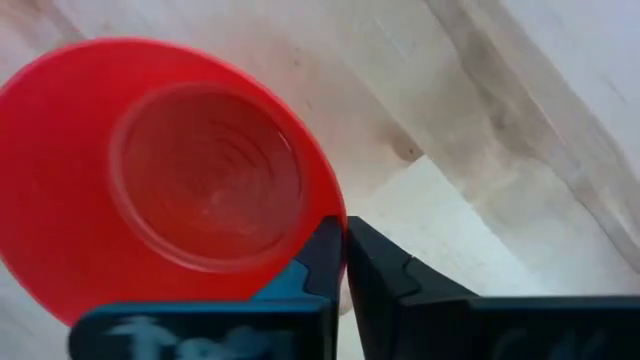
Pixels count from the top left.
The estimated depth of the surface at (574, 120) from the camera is 0.127 metres.
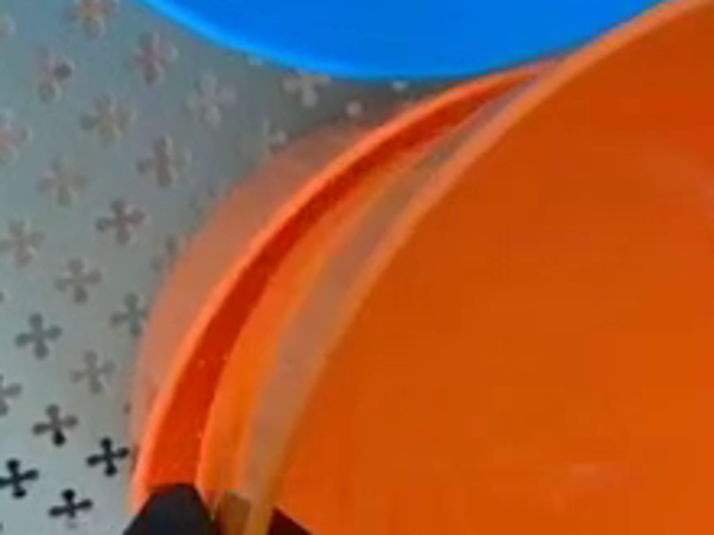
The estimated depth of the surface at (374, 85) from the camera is 0.172 metres.
